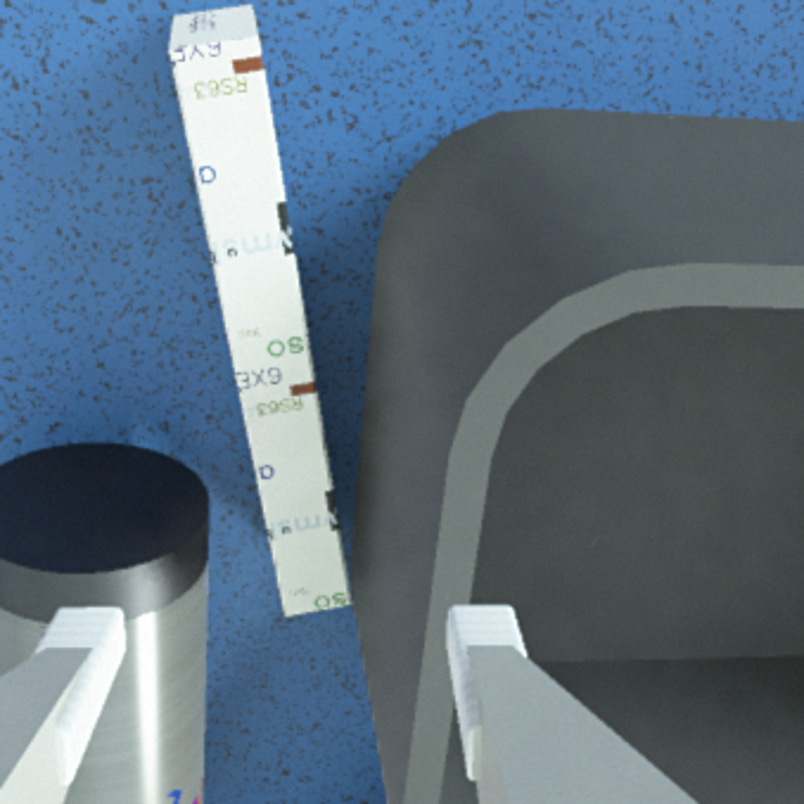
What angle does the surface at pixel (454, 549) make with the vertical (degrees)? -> about 90°
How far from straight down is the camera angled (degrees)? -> about 30°
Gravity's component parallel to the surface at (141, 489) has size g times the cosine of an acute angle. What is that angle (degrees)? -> about 0°
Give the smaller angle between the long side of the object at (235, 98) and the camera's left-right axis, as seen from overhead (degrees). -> about 84°
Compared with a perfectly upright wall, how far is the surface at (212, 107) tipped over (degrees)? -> about 90°
